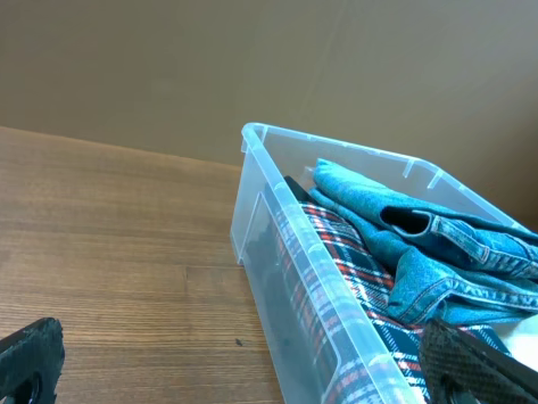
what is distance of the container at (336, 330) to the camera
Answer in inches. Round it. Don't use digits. seven inches
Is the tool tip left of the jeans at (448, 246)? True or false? true
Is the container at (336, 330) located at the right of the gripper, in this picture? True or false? true
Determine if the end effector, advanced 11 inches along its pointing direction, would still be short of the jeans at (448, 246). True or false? false
